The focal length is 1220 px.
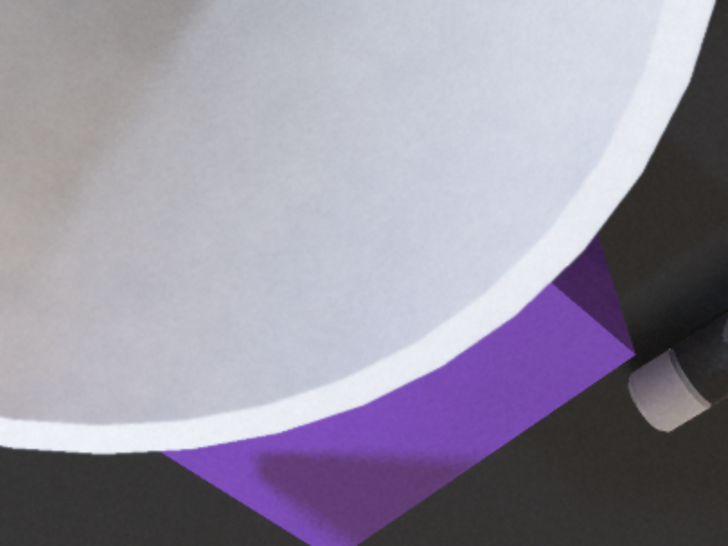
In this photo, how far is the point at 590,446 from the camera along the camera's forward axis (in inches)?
8.12

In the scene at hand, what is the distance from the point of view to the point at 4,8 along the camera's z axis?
0.123 metres

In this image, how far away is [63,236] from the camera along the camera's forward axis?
0.106 metres

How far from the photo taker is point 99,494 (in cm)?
21.0

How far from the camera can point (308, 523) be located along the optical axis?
162 millimetres

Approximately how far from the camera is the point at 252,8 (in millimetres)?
129
